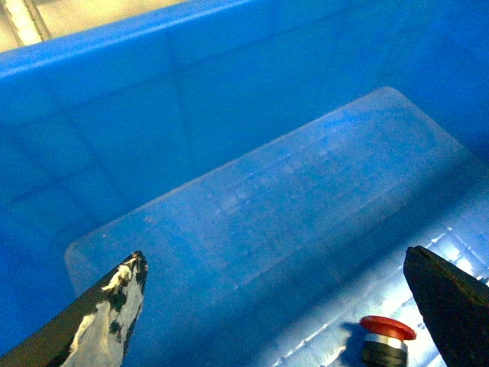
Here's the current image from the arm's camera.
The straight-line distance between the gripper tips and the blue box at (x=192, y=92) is 15.2 cm.
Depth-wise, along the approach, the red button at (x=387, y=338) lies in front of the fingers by 6.5 cm.
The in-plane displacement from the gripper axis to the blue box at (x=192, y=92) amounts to 4.8 cm to the left and 2.2 cm up.
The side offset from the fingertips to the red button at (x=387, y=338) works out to 9.2 cm to the right.
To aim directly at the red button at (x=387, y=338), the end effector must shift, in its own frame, down.
